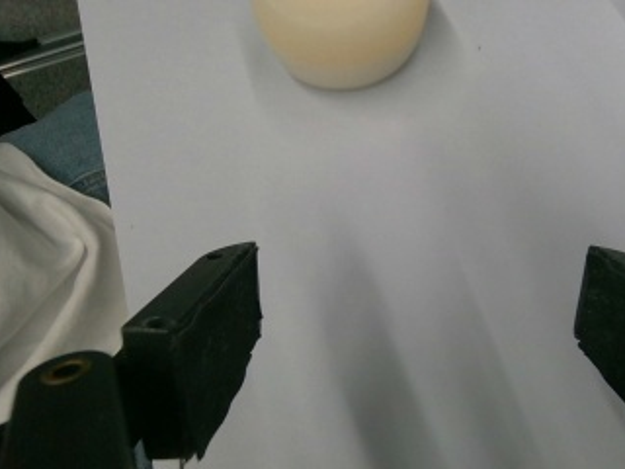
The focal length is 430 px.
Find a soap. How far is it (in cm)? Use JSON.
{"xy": [340, 38], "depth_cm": 14.3}
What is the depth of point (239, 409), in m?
0.14
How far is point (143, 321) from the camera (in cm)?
6.4
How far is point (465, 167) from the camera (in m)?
0.16
